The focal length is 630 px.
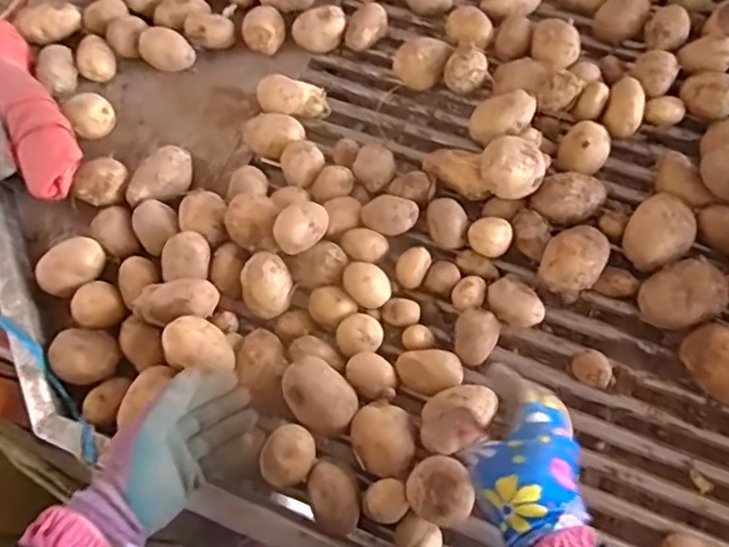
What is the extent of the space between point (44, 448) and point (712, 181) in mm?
874

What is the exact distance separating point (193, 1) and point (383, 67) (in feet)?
0.881

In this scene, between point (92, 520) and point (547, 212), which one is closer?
point (92, 520)

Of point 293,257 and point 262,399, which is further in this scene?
point 293,257

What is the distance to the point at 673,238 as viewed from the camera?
24.68 inches

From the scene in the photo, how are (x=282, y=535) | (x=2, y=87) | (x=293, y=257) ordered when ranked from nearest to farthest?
(x=282, y=535)
(x=293, y=257)
(x=2, y=87)

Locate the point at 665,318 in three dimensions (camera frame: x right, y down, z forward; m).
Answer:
(0.302, 0.045, 0.615)

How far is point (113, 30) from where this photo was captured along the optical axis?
0.843 m

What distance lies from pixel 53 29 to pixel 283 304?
531 mm

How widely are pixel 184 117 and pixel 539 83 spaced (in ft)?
1.475

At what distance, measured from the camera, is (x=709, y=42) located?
724 mm

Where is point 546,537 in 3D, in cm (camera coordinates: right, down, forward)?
(12.2, 17.6, 41.3)

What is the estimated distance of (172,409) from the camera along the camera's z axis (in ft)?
1.665

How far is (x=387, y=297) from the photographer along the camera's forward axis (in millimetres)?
660

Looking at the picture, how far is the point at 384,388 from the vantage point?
0.624 m

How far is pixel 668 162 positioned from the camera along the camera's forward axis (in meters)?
0.678

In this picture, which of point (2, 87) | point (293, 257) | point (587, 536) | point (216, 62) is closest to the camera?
point (587, 536)

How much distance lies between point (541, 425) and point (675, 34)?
540mm

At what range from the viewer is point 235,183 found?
0.728 m

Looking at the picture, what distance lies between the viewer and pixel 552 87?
0.717 meters

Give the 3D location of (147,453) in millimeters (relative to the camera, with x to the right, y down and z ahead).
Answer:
(-168, 140, 496)

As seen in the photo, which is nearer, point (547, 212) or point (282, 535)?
point (282, 535)

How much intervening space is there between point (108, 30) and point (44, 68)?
9.7cm
